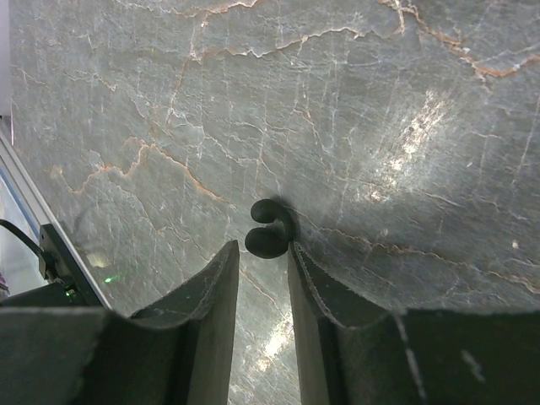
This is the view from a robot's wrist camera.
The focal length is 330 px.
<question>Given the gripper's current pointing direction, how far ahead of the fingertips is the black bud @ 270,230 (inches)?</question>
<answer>Approximately 0.4 inches.</answer>
